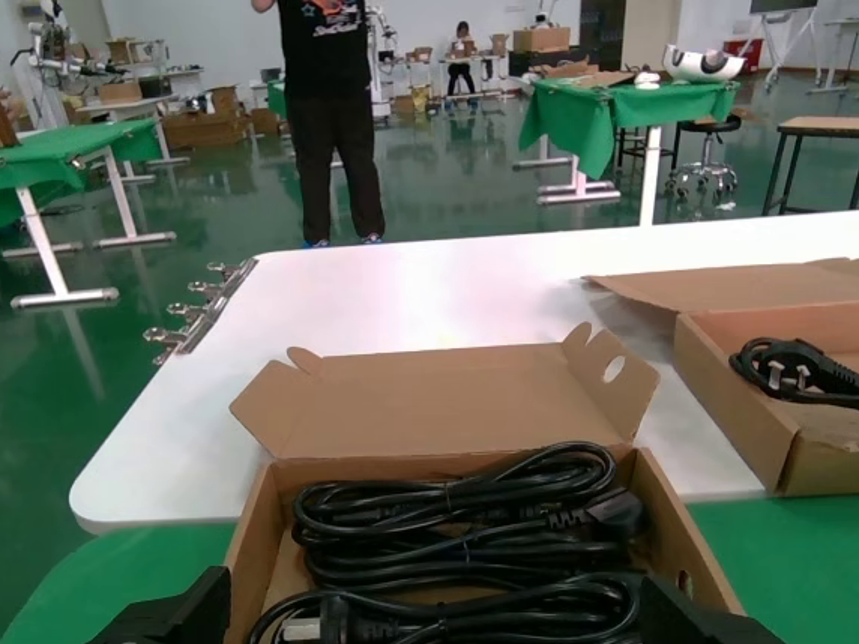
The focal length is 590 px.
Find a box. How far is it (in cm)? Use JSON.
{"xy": [542, 38], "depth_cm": 422.0}
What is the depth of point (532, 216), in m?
3.347
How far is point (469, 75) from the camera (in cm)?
602.3
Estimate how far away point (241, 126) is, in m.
5.955
